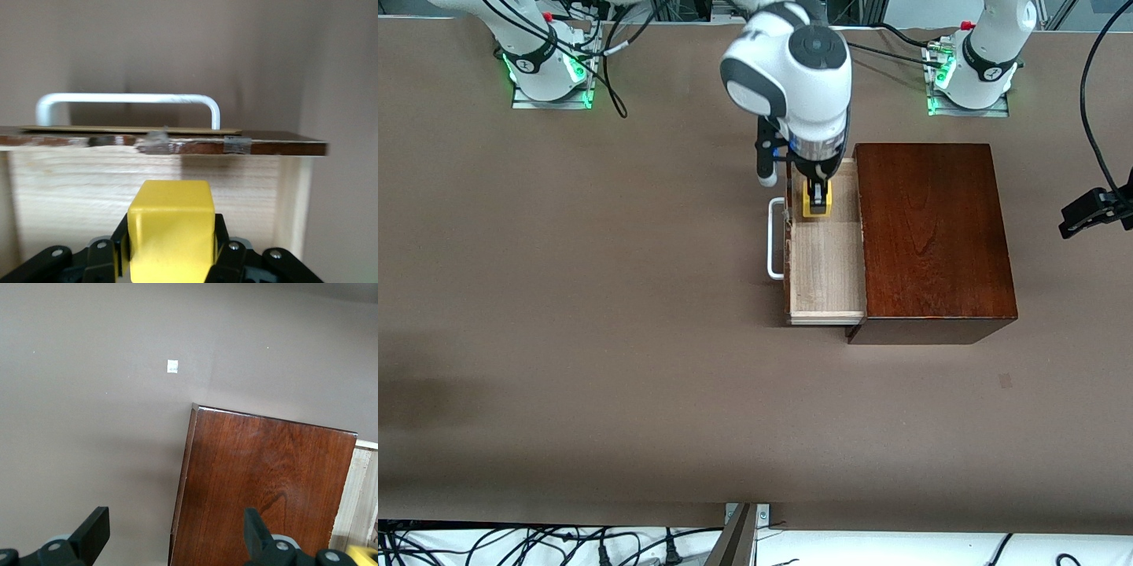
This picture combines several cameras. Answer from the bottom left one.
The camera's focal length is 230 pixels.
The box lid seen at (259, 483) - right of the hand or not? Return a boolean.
true
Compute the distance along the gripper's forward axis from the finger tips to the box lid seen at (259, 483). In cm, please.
19.0
